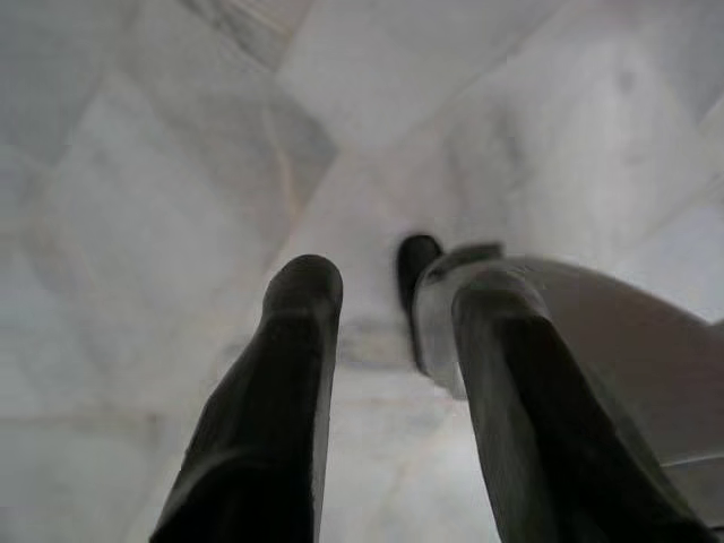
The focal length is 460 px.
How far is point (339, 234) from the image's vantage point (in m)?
0.619

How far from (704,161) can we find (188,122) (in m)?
0.689

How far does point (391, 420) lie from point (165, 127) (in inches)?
19.74

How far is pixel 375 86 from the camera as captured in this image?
604 millimetres

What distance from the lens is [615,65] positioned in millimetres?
601

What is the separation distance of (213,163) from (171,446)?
0.403 meters

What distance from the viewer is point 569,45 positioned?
23.60 inches

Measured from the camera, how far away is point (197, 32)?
60.6 cm

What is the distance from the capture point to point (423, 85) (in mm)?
603

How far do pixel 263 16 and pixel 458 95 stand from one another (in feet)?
0.906

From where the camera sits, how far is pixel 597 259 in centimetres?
61.9

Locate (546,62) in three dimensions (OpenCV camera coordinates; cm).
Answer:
(24.1, -27.0, 60.1)

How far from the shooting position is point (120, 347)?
0.643 meters

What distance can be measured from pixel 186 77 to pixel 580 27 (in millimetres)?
523

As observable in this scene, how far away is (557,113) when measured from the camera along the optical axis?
1.985 ft

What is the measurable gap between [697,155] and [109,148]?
0.788m

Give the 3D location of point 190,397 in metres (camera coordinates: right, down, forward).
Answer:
(-0.242, 0.181, 0.646)

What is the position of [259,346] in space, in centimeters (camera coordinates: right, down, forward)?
(-1.5, 1.1, 6.7)
